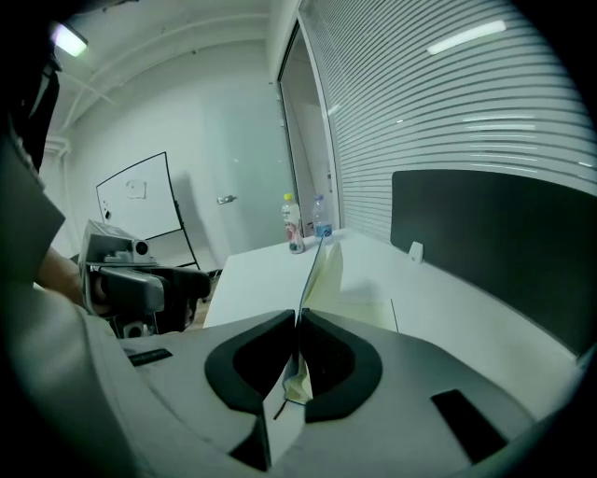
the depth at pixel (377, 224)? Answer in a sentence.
The depth is 530 millimetres.
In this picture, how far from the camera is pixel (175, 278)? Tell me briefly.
122 millimetres from the camera.
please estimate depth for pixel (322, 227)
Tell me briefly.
Looks like 517 millimetres.
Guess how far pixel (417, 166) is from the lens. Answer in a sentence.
The camera is 310 millimetres from pixel (417, 166).
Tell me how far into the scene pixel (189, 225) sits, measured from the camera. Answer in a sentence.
The depth is 1519 millimetres.
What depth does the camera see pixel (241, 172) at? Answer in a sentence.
I'd estimate 1392 millimetres.
